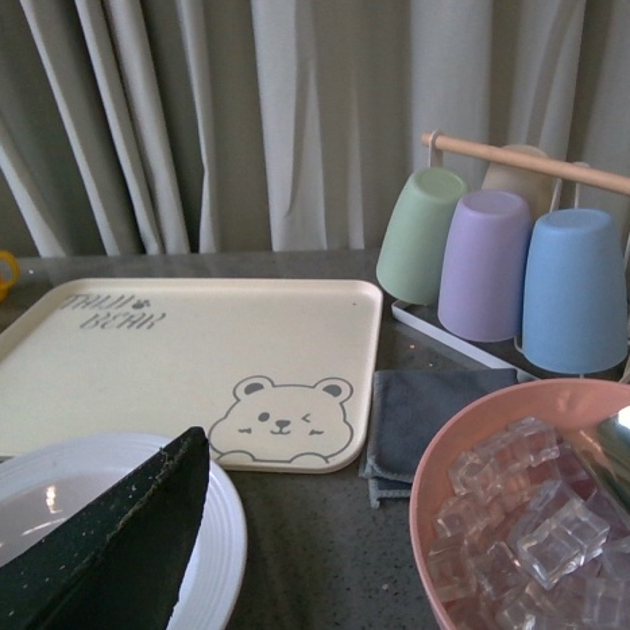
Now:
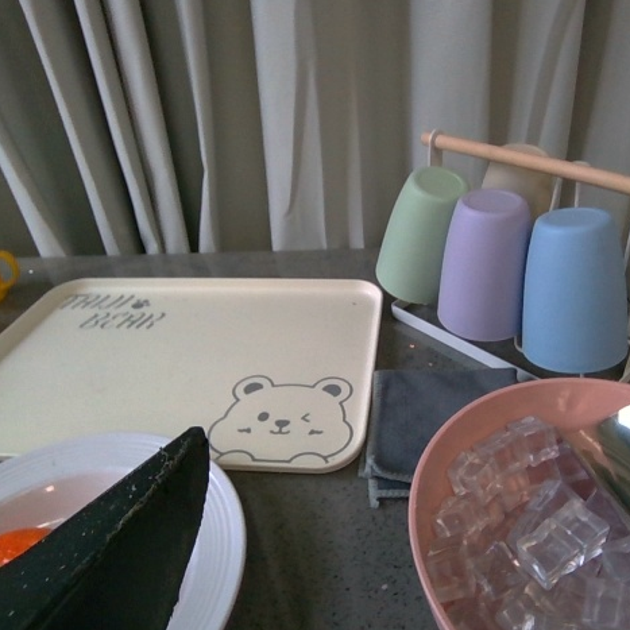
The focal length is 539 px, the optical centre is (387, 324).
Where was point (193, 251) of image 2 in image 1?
[193, 251]
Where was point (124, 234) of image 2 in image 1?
[125, 234]
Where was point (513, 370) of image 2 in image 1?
[513, 370]
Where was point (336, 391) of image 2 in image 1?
[337, 392]
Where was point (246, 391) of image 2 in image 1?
[246, 392]
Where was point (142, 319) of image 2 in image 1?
[142, 319]
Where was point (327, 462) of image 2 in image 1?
[327, 462]
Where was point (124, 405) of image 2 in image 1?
[125, 405]
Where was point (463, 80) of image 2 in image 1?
[463, 81]
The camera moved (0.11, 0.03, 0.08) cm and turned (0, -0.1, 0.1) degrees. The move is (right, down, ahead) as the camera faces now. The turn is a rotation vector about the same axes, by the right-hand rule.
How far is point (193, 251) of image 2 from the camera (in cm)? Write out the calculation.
Match in image 1: (193, 251)
Lens distortion: small
Without the rotation = (193, 251) rotated by (0, 0.1, -0.1) degrees = (194, 251)
Disparity in x = 194 − 193 = 1 px, too small to triangulate
Depth by eye ≈ 71.0 cm
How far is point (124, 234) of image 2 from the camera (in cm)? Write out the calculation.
Match in image 1: (125, 234)
Lens distortion: small
Without the rotation = (125, 234) rotated by (0, 0.1, -0.1) degrees = (126, 235)
Disparity in x = 126 − 124 = 2 px, too small to triangulate
Depth by eye ≈ 68.9 cm
